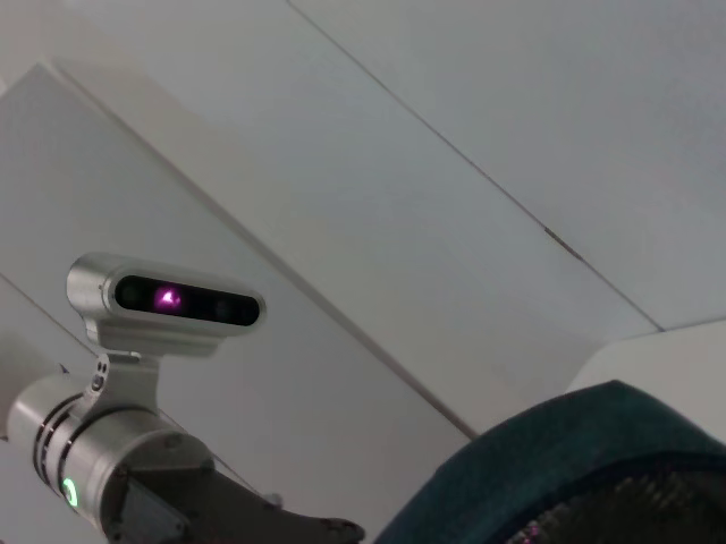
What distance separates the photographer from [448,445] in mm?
1377

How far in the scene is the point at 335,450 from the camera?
135.4 centimetres

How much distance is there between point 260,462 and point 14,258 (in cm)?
59.1

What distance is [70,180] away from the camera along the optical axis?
1259mm

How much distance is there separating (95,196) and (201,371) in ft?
1.239

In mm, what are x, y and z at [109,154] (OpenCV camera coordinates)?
(-477, -219, 1264)

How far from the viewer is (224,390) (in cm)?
132.5

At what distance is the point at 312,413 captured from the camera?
134.5 cm

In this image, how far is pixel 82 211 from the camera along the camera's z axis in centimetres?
126.9

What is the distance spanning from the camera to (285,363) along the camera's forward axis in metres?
1.334

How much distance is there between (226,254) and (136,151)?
0.816ft

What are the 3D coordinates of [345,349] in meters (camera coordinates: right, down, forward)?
(-0.050, 0.148, 1.349)

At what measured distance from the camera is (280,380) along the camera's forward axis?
1335 mm

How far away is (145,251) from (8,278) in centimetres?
24.4

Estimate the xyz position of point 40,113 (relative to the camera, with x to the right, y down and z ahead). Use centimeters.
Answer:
(-59.3, -28.9, 124.6)

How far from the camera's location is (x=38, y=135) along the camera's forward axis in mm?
1245

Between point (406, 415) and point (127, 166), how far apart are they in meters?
0.714

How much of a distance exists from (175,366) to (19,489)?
0.343 m
